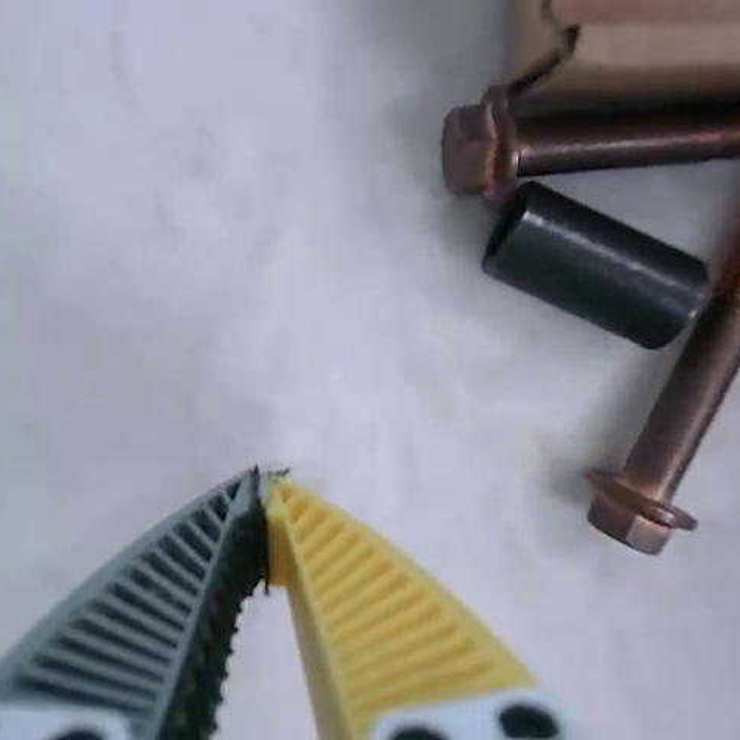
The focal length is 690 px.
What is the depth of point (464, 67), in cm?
13.2
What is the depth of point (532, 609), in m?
0.149
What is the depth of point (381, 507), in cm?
14.7
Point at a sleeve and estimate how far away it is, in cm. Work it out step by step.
Pixel: (597, 267)
Endpoints: (496, 221), (697, 315)
Size in pixels = √((697 - 496)² + (315 - 221)²) = 222 px
Actual size ≈ 3.8 cm
Depth = focal length · actual size / size in pixels = 690 · 3.8 / 222 = 11.8 cm
